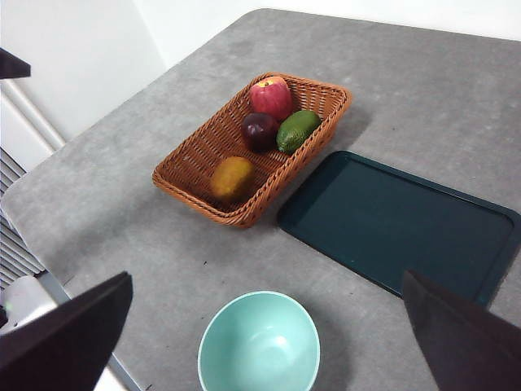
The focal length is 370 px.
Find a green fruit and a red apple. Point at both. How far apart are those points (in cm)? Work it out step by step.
Green fruit: at (296, 129), depth ≈ 53.6 cm
Red apple: at (271, 97), depth ≈ 58.2 cm
Difference across the image ≈ 6.9 cm
Depth difference = 58.2 − 53.6 = 4.6 cm
Distance = √(difference across the image² + depth difference²) = √(6.9² + 4.6²) = 8.3 cm
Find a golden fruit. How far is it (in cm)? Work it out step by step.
Position in the image: (232, 178)
Opposite edges: (217, 198), (247, 159)
Size in the image = √((247 − 217)² + (198 − 159)²) = 49 px
Real size ≈ 7.0 cm
Depth = focal length × real size / size in the image = 370 × 7.0 / 49 = 52.9 cm
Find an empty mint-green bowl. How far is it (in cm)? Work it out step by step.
Position in the image: (259, 342)
Opposite edges: (201, 340), (319, 340)
Size in the image = 319 − 201 = 118 px
Real size ≈ 12.1 cm
Depth = focal length × real size / size in the image = 370 × 12.1 / 118 = 37.9 cm
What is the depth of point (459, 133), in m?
0.533
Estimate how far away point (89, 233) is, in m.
0.587
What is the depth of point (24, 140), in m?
1.333
